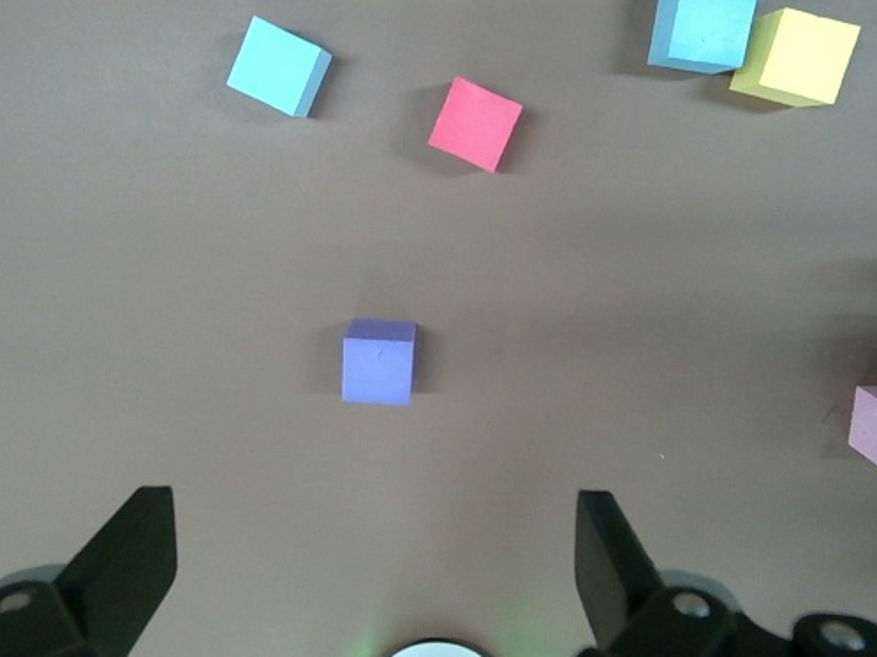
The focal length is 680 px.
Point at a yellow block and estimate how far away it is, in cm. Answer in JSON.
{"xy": [798, 57], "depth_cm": 53.2}
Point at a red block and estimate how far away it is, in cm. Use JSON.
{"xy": [478, 125], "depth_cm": 55.2}
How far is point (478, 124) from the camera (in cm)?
55.1
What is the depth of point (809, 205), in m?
0.614
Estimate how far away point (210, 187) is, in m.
0.632
